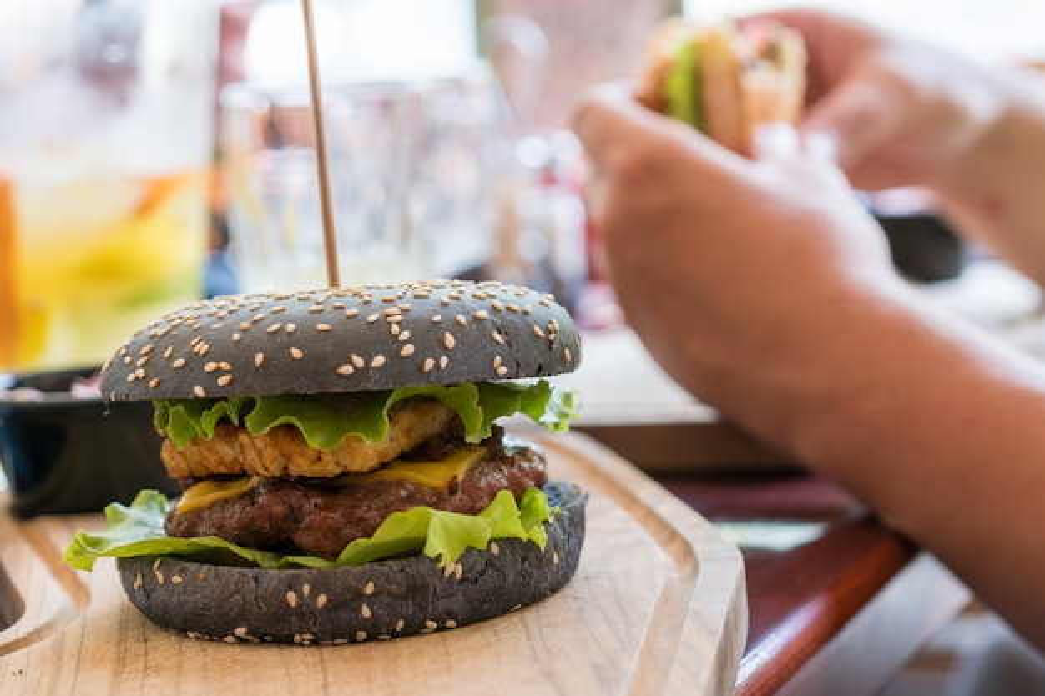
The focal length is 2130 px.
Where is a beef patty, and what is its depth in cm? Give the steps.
Position in the image: (353, 503)
Endpoints: (169, 533), (543, 469)
Size in the image = √((543 − 169)² + (533 − 469)²) = 379 px
Actual size ≈ 9.2 cm
Distance = focal length × actual size ÷ size in the image = 2130 × 9.2 ÷ 379 = 51.7 cm
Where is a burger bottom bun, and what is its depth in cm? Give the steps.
Position in the image: (358, 590)
Endpoints: (141, 610), (575, 566)
Size in the image = √((575 − 141)² + (610 − 566)²) = 436 px
Actual size ≈ 10.3 cm
Distance = focal length × actual size ÷ size in the image = 2130 × 10.3 ÷ 436 = 50.3 cm
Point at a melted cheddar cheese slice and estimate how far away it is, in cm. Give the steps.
Position in the image: (389, 471)
Endpoints: (179, 501), (483, 454)
Size in the image = √((483 − 179)² + (501 − 454)²) = 308 px
Actual size ≈ 7.6 cm
Distance = focal length × actual size ÷ size in the image = 2130 × 7.6 ÷ 308 = 52.6 cm
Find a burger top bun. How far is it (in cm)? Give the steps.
Position in the image: (346, 341)
Endpoints: (106, 364), (573, 324)
Size in the image = √((573 − 106)² + (364 − 324)²) = 469 px
Actual size ≈ 11.1 cm
Distance = focal length × actual size ÷ size in the image = 2130 × 11.1 ÷ 469 = 50.4 cm
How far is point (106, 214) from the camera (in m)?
0.74
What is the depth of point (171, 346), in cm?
51.2
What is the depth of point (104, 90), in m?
0.74
